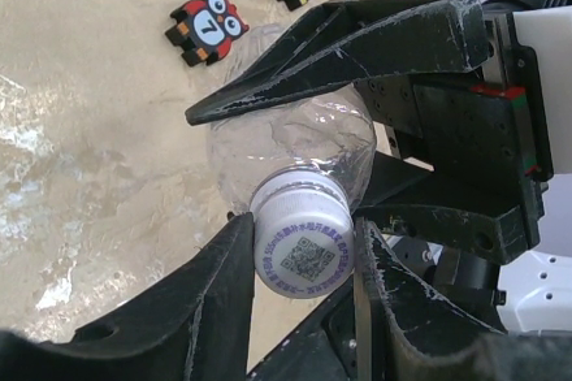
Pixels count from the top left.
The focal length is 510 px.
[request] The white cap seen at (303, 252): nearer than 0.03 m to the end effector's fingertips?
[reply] yes
